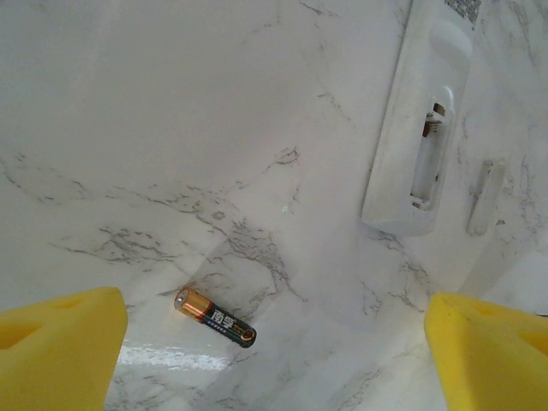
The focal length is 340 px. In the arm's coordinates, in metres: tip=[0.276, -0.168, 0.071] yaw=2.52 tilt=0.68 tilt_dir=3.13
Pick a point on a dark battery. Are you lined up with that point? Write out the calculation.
Dark battery: at (191, 303)
Where the gripper would land if lowered vertically: (199, 253)
Offset right in the image ≈ -0.007 m
Offset up in the image ≈ -0.018 m
Image right, in the arm's axes = (cos(yaw), sin(yaw)) = (cos(2.52), sin(2.52)) = (-0.813, 0.582)
Image up, in the arm's axes = (-sin(yaw), cos(yaw)) = (-0.582, -0.813)
Move = offset right × image right + offset up × image up = -0.007 × (-0.813, 0.582) + (-0.018) × (-0.582, -0.813) = (0.016, 0.011) m
Target = tip + move = (0.276, -0.168) + (0.016, 0.011) = (0.292, -0.157) m
Distance to move = √(0.016² + 0.011²) = 0.019 m
Lined up (within 0.02 m)? 0.019 < 0.02, so yes
